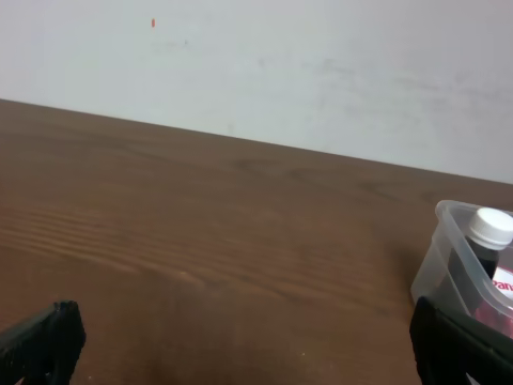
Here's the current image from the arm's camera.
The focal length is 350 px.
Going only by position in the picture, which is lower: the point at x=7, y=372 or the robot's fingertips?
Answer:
In the picture, the point at x=7, y=372 appears lower than the robot's fingertips.
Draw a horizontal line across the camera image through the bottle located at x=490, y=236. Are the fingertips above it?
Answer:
No.
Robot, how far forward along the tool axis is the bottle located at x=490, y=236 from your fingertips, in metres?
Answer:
Around 0.150 metres forward.
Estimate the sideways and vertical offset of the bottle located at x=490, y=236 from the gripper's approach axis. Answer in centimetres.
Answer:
Move 19.1 centimetres right and 7.3 centimetres down.
